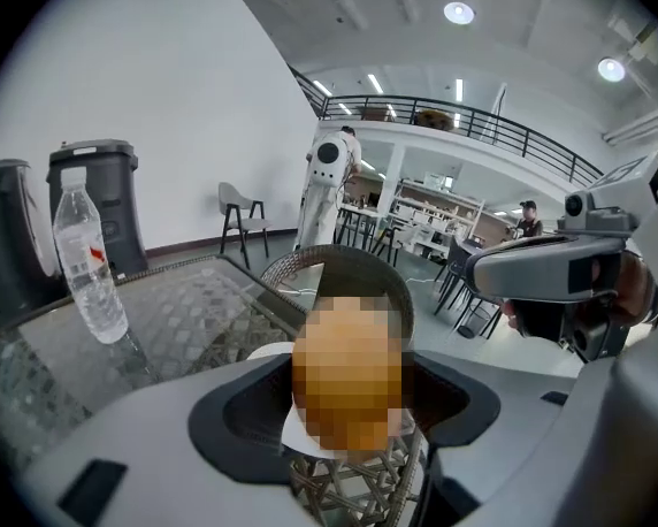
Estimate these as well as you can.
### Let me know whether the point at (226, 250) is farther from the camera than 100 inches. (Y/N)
N

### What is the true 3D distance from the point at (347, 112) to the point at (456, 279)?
510.6 centimetres

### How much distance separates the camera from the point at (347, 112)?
395.4 centimetres

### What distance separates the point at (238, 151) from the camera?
169.4 centimetres

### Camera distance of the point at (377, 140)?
332.2 centimetres

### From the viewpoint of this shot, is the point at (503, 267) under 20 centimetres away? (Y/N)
Y

